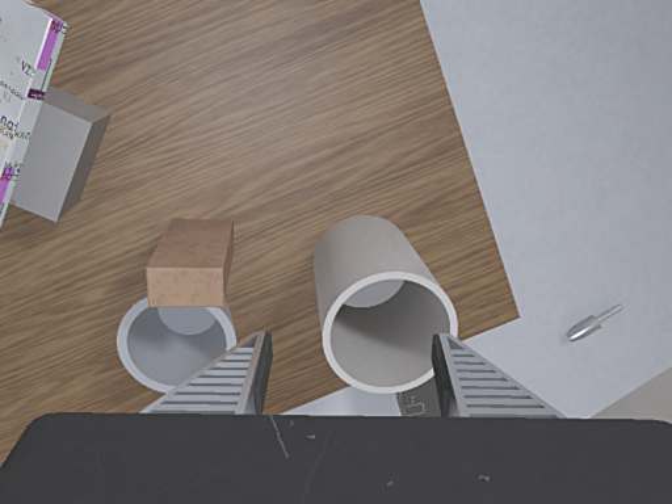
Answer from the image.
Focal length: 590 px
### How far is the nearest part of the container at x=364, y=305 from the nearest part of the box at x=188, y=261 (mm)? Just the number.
44

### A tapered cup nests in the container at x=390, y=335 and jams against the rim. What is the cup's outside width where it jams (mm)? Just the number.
54

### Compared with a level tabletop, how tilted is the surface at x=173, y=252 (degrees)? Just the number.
90

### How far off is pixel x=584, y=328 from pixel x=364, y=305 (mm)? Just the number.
142

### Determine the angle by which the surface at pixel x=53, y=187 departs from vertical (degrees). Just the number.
90

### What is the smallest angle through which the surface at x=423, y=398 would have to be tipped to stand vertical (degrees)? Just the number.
90

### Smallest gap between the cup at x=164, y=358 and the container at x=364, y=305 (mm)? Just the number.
45

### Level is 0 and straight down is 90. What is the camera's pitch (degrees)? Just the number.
69

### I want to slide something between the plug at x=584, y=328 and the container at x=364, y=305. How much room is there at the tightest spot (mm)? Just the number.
112

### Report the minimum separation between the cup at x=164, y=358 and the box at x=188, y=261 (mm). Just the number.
5

